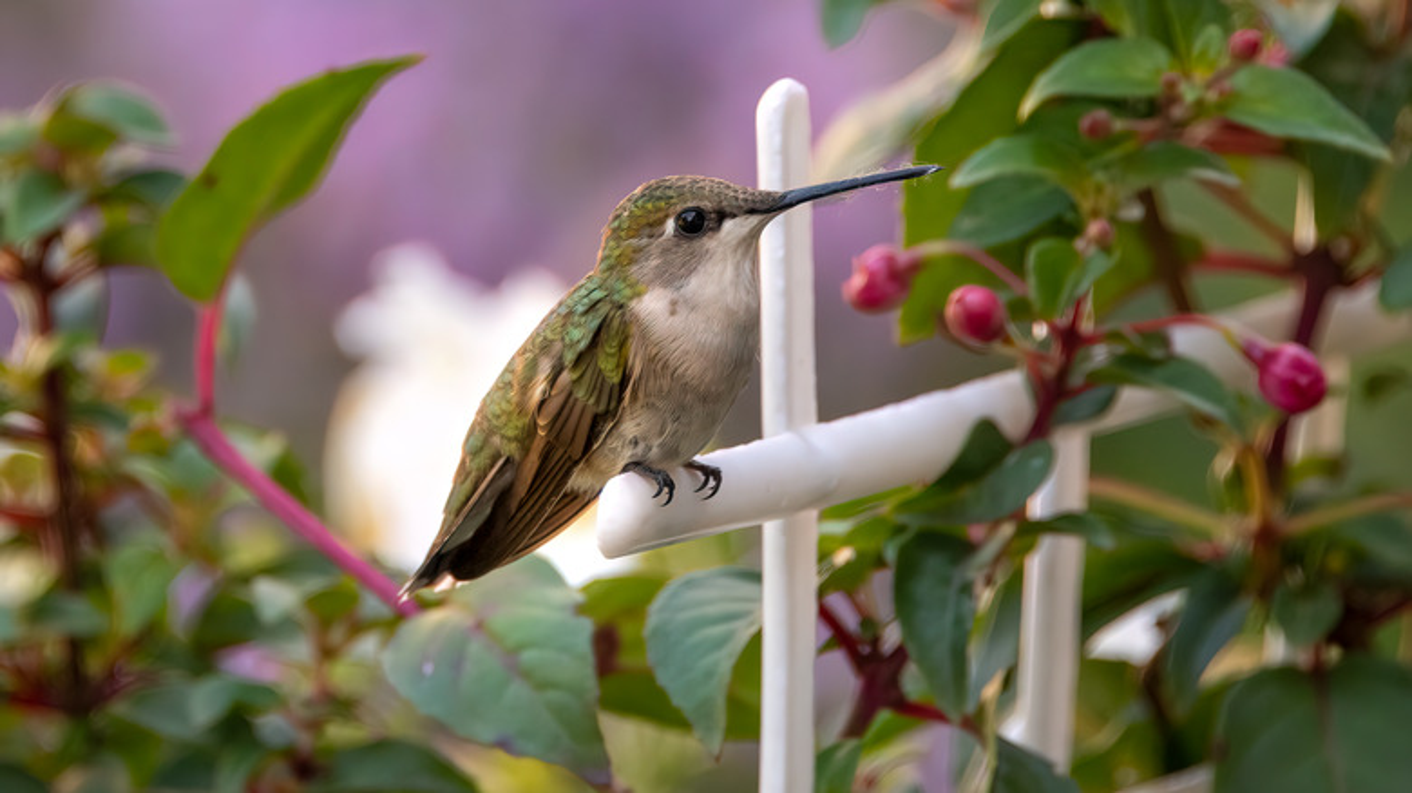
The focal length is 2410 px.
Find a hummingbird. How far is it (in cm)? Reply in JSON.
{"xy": [620, 372], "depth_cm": 29.8}
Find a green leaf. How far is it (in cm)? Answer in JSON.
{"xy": [960, 143], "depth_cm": 35.9}
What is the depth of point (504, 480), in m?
0.301
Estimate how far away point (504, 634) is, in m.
0.335
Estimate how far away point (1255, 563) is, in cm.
39.4
